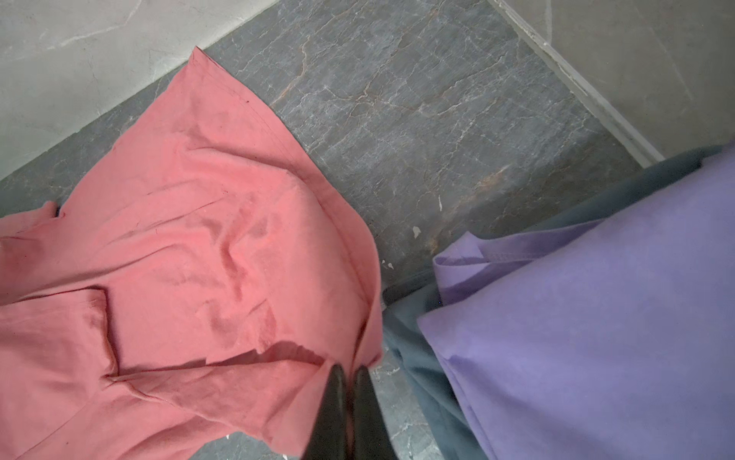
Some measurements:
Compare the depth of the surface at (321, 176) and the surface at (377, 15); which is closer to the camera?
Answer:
The surface at (321, 176).
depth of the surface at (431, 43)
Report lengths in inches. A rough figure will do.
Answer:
12 inches.
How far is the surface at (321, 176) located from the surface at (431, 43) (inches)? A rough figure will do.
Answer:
8 inches.
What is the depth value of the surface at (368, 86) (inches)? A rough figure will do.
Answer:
12 inches.
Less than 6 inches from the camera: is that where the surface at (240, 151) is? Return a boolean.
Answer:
False
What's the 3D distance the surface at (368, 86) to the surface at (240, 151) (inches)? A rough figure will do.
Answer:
7 inches.
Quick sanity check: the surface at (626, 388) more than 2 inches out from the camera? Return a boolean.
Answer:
True
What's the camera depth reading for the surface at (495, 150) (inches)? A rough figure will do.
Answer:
10 inches.
